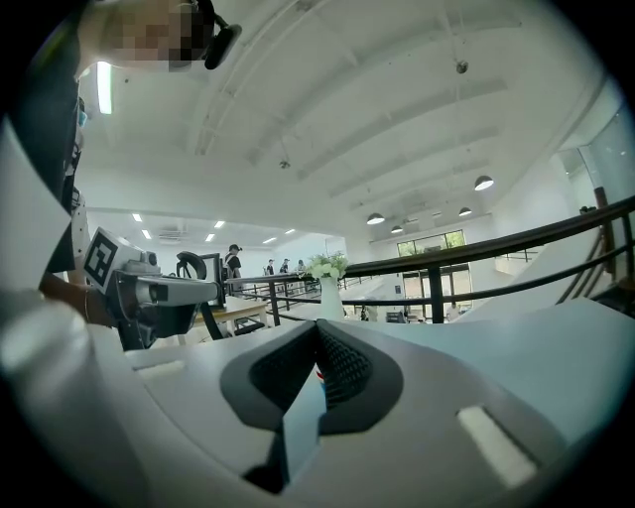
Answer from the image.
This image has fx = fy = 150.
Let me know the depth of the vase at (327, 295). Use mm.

I'd estimate 588 millimetres.

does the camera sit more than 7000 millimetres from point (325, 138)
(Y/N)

N

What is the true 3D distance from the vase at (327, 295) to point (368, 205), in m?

5.899 metres

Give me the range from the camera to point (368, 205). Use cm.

Around 579.1 centimetres.

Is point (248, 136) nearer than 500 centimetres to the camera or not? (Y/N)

Y

